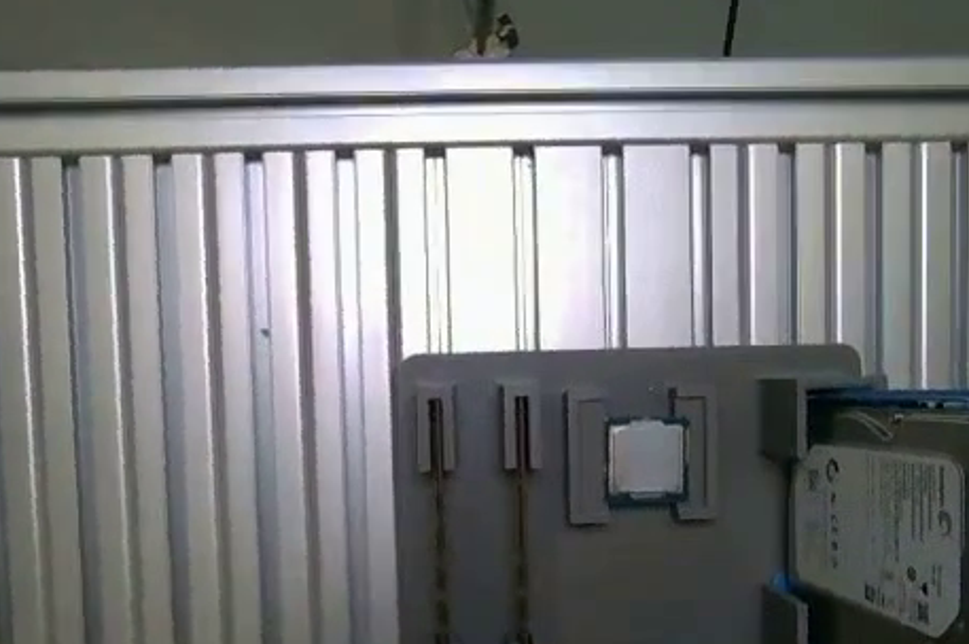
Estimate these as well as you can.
Between the grey holder @ [726, 399] and the processor chip @ [639, 464], how far is it? 5.1cm.
Tell me if the processor chip would slide into a 8cm opening without touching the sides. (yes/no) Yes.
Could you work out the distance between the ram @ [522, 539] and the hard drive @ [927, 568]? 15.7cm.
Which of the hard drive and the processor chip is the camera farther from? The processor chip.
